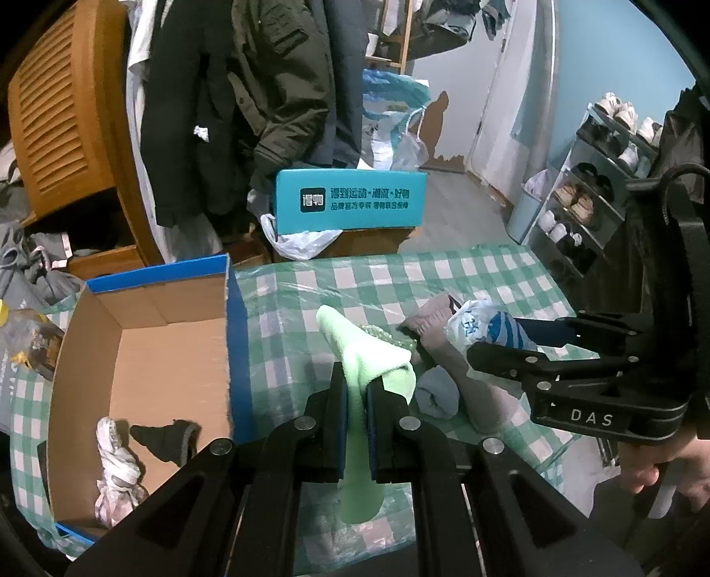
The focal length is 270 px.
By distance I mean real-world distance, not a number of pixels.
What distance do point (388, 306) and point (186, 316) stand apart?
0.29 m

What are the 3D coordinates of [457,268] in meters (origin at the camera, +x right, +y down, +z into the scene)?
(0.190, -0.055, 0.470)

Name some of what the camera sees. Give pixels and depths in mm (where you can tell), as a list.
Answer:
- teal box (351, 200): 549 mm
- open blue cardboard box (235, 337)
- light green cloth (364, 355): 113 mm
- bag (488, 326): 148 mm
- shoe rack (590, 195)
- white rag (113, 457)

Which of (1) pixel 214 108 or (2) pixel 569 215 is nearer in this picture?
(1) pixel 214 108

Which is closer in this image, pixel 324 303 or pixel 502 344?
pixel 502 344

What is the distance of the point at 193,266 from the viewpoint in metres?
0.26

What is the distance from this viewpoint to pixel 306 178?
49.4cm

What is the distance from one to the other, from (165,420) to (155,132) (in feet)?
1.71

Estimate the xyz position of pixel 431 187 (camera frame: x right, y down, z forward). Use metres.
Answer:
(0.475, -0.676, 1.510)

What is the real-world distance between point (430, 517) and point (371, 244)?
0.65 meters

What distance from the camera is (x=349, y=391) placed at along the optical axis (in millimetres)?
108

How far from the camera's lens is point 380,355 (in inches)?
4.46

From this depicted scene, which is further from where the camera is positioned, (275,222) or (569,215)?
(569,215)

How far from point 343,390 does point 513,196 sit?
1.88 m

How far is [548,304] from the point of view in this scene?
0.45 metres

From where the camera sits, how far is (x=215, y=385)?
0.29 metres

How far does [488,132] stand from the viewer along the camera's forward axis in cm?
142.5

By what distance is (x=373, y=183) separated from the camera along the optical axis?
54.5 cm
